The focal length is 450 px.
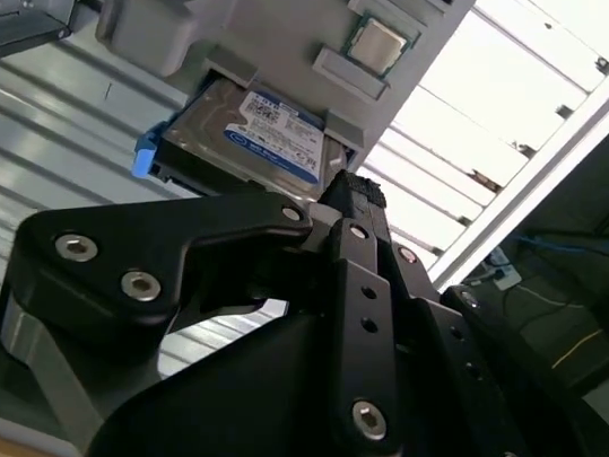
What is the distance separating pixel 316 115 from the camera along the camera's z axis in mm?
347

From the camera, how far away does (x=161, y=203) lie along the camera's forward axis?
0.096 meters

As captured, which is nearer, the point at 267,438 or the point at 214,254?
the point at 267,438

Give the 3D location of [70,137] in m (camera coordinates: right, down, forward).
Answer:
(-0.199, -0.078, 0.386)

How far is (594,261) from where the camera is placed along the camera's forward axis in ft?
4.428

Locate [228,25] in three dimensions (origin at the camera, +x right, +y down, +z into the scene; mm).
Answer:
(-54, -145, 319)

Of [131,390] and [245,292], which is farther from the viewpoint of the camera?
[245,292]

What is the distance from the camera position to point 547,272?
1.393 meters

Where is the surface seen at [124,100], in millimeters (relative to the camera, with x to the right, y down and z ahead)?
(-144, -103, 364)

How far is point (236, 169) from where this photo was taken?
0.725 feet

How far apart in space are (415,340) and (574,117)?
0.326 meters

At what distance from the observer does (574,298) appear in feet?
4.726

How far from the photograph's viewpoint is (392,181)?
15.10 inches

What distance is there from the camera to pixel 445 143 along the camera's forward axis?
0.362 meters

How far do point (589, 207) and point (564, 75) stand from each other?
1133mm

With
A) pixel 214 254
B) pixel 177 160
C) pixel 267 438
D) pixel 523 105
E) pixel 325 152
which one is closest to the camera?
pixel 267 438

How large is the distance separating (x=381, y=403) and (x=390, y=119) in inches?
11.99

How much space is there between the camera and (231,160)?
224 mm

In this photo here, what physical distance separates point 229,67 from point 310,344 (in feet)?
0.863

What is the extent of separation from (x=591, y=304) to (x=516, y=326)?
0.251m

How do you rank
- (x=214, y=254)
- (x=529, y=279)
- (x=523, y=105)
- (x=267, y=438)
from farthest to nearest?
(x=529, y=279) → (x=523, y=105) → (x=214, y=254) → (x=267, y=438)

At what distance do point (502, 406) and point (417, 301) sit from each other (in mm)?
31

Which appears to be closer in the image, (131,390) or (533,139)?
(131,390)
